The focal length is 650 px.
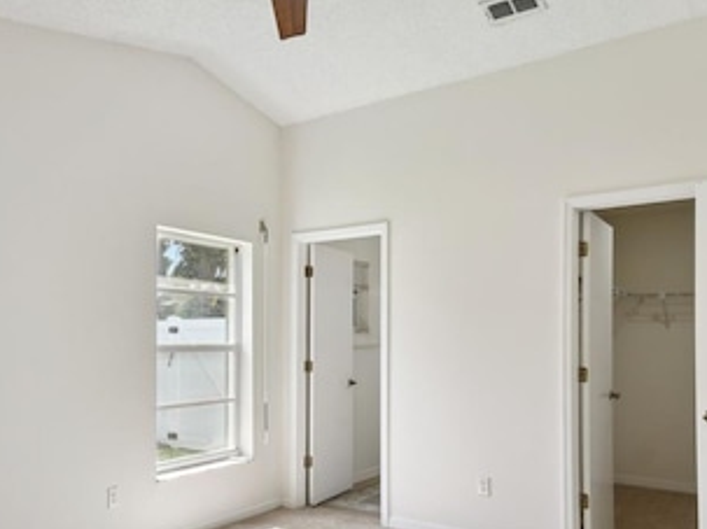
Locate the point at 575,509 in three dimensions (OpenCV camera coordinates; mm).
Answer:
(1283, 1449, 3855)

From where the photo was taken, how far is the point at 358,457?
5678mm

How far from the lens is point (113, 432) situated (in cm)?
365

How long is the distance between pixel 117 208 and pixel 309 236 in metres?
1.62

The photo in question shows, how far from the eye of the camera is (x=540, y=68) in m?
4.19

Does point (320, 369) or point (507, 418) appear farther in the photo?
point (320, 369)

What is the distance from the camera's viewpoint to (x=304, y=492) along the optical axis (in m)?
4.91

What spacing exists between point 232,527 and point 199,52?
318cm

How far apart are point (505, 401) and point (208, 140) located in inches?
103

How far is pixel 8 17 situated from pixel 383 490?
3.65m

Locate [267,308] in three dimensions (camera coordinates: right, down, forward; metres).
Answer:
(-0.67, 0.35, 4.87)

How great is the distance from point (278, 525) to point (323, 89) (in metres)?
3.06

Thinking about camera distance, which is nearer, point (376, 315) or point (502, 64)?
point (502, 64)

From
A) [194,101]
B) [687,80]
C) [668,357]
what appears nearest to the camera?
[687,80]

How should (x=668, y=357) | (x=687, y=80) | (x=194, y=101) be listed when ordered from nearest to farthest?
(x=687, y=80) → (x=194, y=101) → (x=668, y=357)

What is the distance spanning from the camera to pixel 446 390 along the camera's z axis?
14.1 feet

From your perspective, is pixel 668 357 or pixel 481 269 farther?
pixel 668 357

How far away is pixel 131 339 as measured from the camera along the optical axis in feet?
12.5

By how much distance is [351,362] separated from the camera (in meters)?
5.57

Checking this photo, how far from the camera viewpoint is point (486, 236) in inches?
168

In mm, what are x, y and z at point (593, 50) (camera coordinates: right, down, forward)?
(1342, -1201, 4018)

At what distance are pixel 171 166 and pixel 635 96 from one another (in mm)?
2746

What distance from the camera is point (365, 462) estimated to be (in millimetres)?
5784
